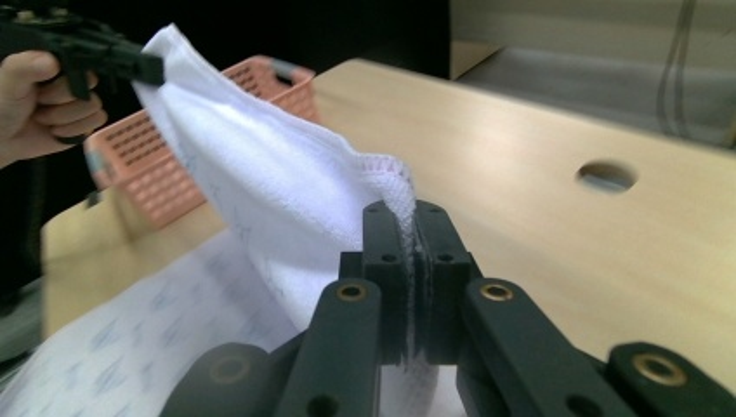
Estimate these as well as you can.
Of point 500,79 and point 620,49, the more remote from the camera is point 500,79.
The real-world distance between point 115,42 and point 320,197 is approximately 299 millimeters.
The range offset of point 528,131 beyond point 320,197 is 323 millimeters.
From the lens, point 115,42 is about 311 millimeters away.
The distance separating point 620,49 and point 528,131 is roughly 1139 millimeters.
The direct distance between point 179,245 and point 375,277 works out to 433 millimeters.
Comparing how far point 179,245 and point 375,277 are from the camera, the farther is point 179,245.
